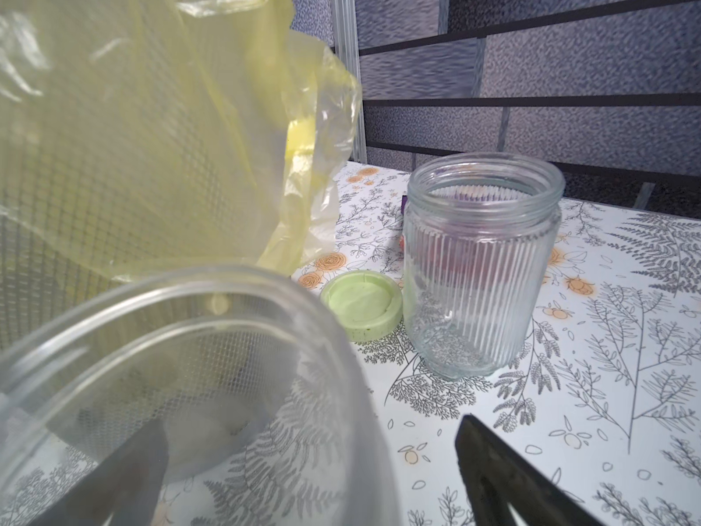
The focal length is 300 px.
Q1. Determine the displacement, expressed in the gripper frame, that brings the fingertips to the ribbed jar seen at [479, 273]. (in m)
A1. Right 0.092m / up 0.011m / forward 0.077m.

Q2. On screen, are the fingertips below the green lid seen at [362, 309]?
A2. Yes.

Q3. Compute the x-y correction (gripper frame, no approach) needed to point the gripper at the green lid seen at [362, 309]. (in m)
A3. Right 0.053m / down 0.077m.

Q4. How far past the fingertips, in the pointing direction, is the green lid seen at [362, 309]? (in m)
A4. Approx. 0.169m.

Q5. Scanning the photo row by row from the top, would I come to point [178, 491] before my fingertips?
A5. No.

